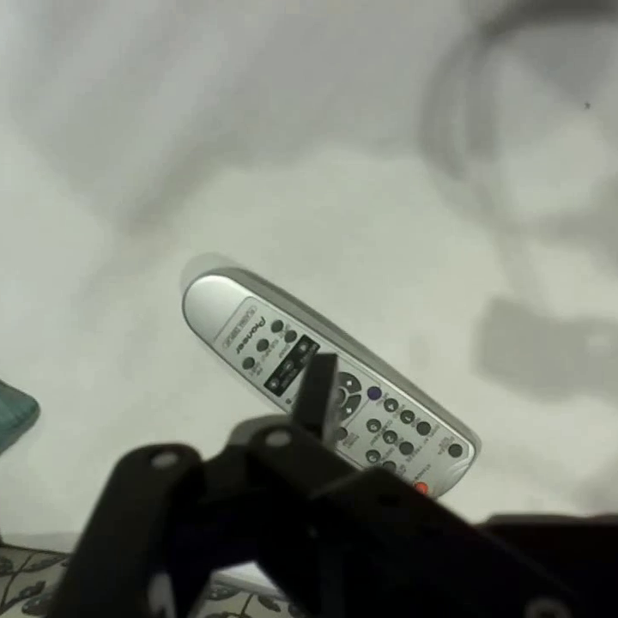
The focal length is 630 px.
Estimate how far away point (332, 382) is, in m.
0.142
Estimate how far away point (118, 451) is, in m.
0.347
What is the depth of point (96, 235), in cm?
32.0
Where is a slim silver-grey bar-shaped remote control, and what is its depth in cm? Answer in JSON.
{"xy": [396, 417], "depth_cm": 32.0}
